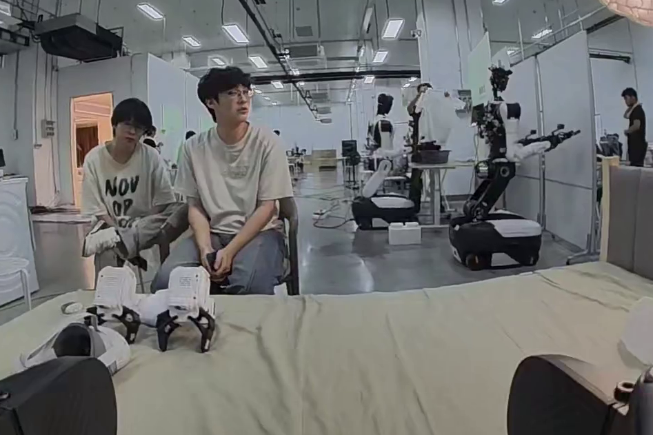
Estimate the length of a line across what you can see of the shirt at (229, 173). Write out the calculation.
Actual size ~ 47.7 cm
Endpoints: (190, 201), (278, 141)
Size in the image = sqrt((278 - 190)**2 + (201 - 141)**2) = 107 px
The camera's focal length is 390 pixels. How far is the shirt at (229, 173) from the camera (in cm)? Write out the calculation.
Depth = focal length * actual size / size in the image = 390 * 47.7 / 107 = 173.9 cm
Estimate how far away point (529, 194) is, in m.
3.677
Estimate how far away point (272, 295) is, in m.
1.325
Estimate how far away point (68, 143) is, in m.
6.647
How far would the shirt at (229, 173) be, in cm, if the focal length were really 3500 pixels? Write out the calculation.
Depth = focal length * actual size / size in the image = 3500 * 47.7 / 107 = 1560.3 cm
